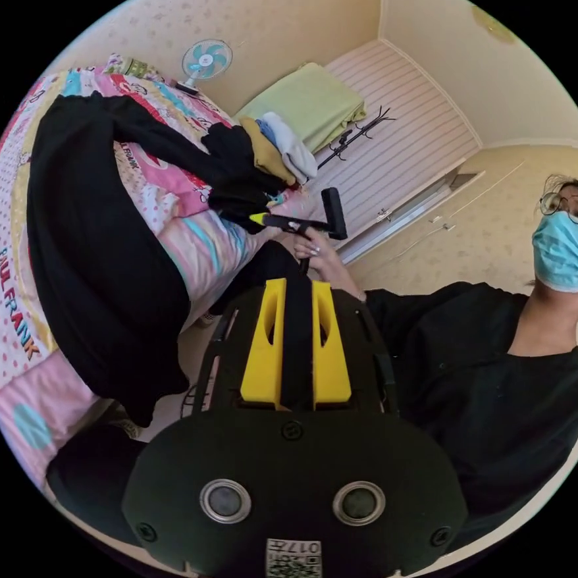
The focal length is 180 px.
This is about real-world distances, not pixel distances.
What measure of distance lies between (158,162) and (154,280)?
332 millimetres

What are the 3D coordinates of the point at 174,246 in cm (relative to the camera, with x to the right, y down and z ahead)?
(-19.6, -7.1, 27.8)

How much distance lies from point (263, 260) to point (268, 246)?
0.197 feet

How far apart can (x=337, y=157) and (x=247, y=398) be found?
2.37m

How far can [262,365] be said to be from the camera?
73 millimetres

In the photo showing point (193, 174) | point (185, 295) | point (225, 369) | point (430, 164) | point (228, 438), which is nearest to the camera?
point (228, 438)

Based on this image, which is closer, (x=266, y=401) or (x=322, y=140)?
(x=266, y=401)

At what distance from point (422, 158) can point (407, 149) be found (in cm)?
20.8

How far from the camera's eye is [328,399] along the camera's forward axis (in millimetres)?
60

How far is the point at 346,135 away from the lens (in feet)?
5.13

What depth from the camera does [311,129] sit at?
147.3cm

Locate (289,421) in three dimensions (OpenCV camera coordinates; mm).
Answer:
(0, 41, 49)

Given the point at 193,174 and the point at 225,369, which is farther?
the point at 193,174

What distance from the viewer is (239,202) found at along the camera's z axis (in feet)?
1.32

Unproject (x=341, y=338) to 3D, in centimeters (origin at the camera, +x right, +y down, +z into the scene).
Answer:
(2.4, 2.3, 8.2)

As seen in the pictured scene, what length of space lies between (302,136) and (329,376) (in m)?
2.12

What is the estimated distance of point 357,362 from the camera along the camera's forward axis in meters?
0.07

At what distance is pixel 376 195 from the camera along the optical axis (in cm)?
183.1

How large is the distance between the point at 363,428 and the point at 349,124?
8.061 ft

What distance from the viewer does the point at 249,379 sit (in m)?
0.07

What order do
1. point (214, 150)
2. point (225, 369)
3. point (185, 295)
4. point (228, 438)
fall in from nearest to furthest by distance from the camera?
point (228, 438) < point (225, 369) < point (185, 295) < point (214, 150)

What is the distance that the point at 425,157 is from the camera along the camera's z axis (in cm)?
142.6

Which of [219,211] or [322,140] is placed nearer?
[219,211]
